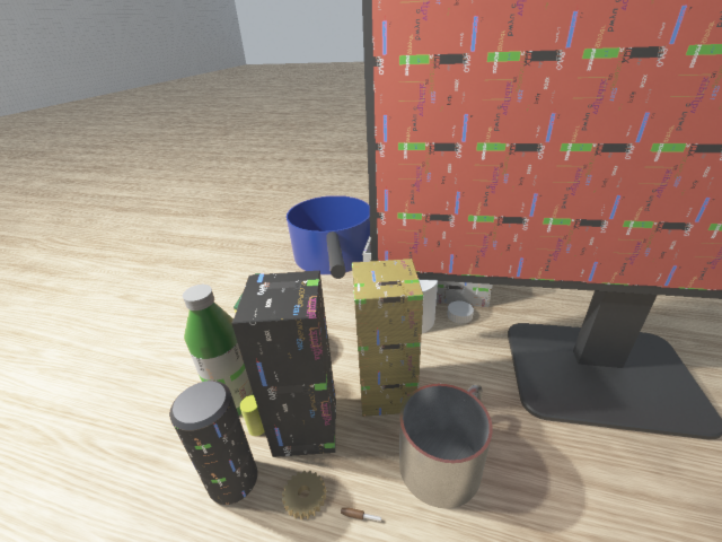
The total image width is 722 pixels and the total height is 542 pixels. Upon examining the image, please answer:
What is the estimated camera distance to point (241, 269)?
776mm

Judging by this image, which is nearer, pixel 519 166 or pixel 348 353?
pixel 519 166

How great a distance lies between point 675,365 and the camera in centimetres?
50.8

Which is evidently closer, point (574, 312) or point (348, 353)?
point (348, 353)

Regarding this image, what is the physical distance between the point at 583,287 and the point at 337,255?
0.323 metres

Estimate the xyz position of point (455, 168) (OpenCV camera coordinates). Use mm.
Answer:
(97, -105, 393)

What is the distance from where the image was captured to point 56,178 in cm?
131.9

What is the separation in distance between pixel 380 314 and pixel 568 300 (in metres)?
0.419

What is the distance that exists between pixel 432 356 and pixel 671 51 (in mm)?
415

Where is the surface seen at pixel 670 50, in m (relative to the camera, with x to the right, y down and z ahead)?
(0.251, -0.179, 0.310)

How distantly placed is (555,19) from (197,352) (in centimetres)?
46.2

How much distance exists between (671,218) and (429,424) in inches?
13.08

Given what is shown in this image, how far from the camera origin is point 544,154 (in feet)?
1.215

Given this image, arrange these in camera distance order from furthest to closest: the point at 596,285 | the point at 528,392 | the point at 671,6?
the point at 528,392, the point at 596,285, the point at 671,6

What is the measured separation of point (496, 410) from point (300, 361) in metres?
0.269

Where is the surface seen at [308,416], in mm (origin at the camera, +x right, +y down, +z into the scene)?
(-55, 151, 398)

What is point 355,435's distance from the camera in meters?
0.454

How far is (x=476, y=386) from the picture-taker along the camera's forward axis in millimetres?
420

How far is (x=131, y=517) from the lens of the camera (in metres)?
0.389

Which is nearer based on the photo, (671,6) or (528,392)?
(671,6)

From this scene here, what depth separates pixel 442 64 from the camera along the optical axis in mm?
344

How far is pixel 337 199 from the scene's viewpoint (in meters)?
0.831

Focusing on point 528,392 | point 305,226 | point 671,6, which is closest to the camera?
point 671,6
